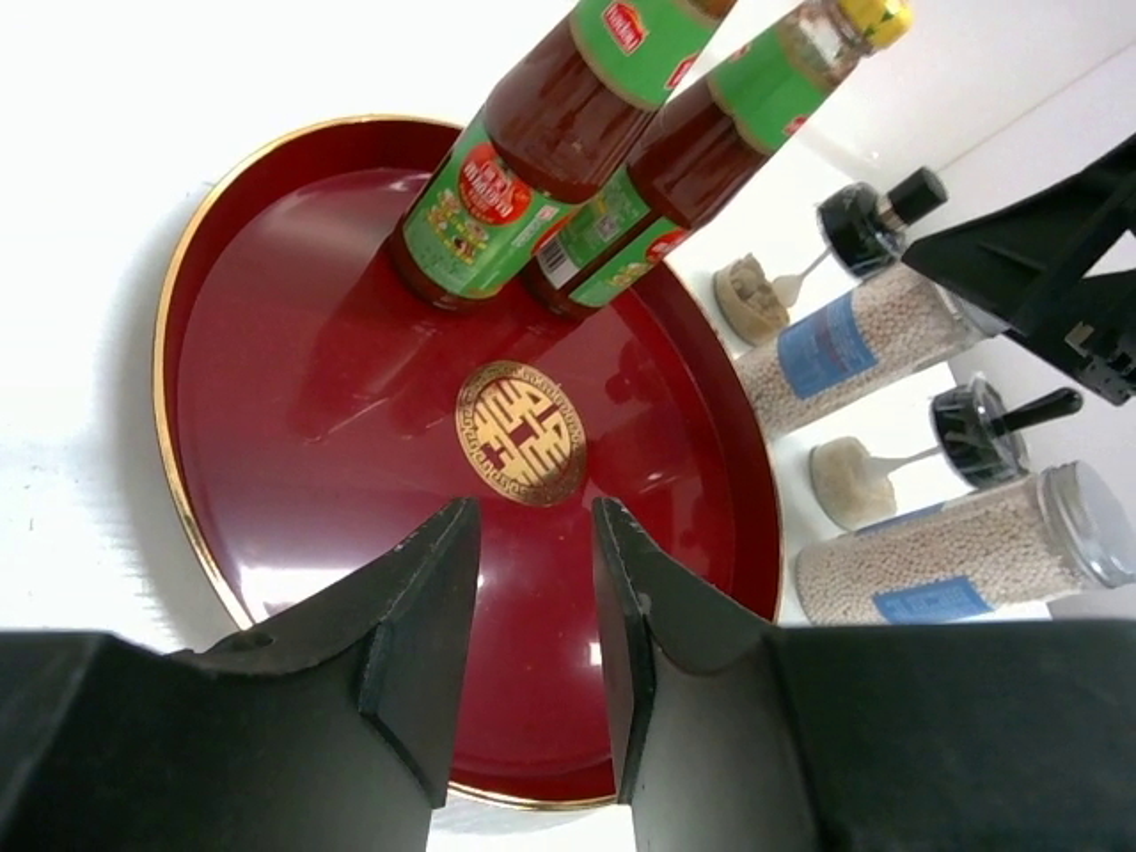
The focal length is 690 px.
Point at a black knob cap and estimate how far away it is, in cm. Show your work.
Position in the image: (920, 194)
Edges: (905, 178), (930, 213)
Apparent size = √((930 - 905)² + (213 - 178)²) = 43 px
Actual size ≈ 2.4 cm
Depth = focal length × actual size / apparent size = 690 × 2.4 / 43 = 38.5 cm
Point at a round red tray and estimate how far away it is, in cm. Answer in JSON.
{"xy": [329, 407], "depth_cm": 25.9}
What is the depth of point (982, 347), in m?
0.751
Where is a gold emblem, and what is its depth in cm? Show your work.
Position in the image: (522, 439)
Edges: (478, 369), (563, 498)
Apparent size = √((563 - 478)² + (498 - 369)²) = 154 px
Actual size ≈ 6.9 cm
Depth = focal length × actual size / apparent size = 690 × 6.9 / 154 = 30.9 cm
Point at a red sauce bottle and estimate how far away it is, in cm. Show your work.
Position in the image: (558, 125)
Edges: (495, 89), (612, 173)
Apparent size = √((612 - 495)² + (173 - 89)²) = 144 px
Actual size ≈ 5.0 cm
Depth = focal length × actual size / apparent size = 690 × 5.0 / 144 = 24.0 cm
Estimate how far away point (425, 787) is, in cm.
9.8
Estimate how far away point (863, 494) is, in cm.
43.2
